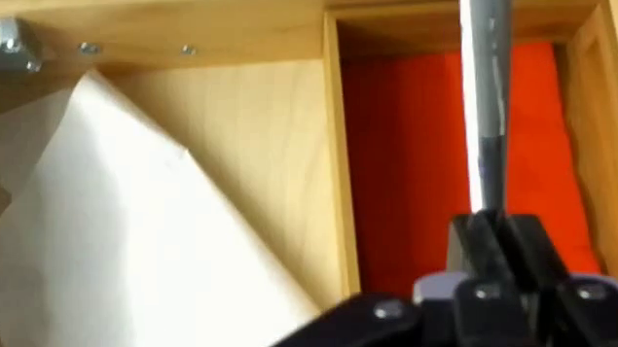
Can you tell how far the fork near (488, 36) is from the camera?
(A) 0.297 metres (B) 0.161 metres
B
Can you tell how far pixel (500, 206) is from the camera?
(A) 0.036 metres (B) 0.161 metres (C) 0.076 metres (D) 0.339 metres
B
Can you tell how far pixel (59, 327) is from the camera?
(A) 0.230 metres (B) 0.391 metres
B
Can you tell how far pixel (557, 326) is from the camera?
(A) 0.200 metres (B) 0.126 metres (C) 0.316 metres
B
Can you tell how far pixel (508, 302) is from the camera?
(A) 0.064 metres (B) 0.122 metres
B
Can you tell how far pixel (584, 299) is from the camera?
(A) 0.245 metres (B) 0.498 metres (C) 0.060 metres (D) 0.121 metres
D
